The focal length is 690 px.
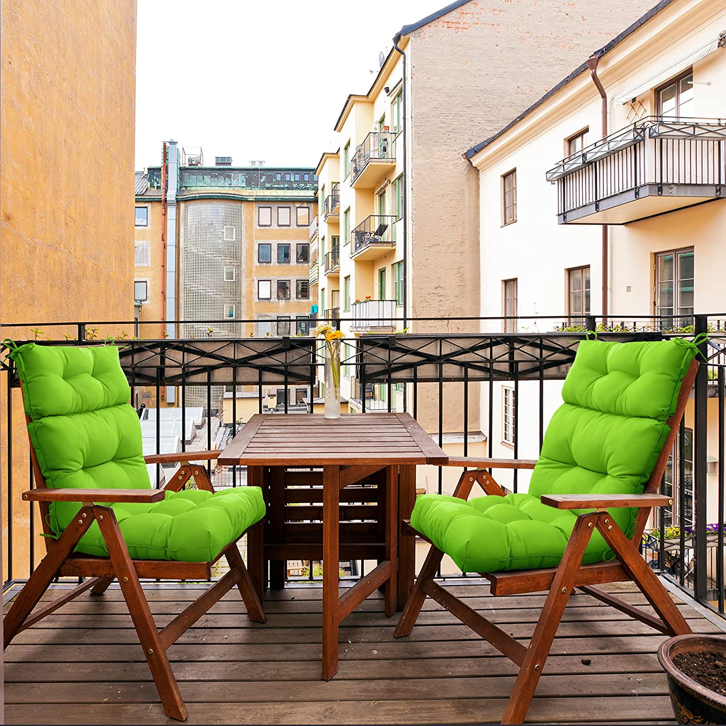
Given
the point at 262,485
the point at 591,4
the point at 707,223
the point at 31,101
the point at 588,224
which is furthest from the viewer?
the point at 591,4

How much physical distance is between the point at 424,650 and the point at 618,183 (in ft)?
25.6

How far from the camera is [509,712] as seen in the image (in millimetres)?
2002

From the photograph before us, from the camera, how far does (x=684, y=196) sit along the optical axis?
8.16 metres

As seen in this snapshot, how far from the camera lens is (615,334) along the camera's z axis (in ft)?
11.3

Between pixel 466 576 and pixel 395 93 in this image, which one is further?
pixel 395 93

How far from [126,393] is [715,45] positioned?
7966mm

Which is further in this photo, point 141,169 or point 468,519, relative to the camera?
point 141,169

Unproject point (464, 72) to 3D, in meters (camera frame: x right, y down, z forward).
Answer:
(2.15, -6.16, 14.64)

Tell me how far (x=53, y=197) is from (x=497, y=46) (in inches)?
428

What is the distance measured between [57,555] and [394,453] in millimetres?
1152

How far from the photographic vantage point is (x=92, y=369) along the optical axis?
2779 mm

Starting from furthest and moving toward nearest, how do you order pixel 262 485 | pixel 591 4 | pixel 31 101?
1. pixel 591 4
2. pixel 31 101
3. pixel 262 485

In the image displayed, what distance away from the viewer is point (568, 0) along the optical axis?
14.5 meters

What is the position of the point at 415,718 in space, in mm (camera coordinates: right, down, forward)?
(154, 1051, 2041)

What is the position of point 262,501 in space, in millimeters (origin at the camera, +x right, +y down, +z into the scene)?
(-395, 543, 2709)

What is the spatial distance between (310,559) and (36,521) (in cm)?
488

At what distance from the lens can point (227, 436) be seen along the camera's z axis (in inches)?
667

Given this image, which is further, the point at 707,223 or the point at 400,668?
the point at 707,223

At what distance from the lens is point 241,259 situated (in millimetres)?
30453

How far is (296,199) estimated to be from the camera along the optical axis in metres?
31.2

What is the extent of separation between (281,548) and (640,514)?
1.42 m

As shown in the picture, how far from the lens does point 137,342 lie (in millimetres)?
3387
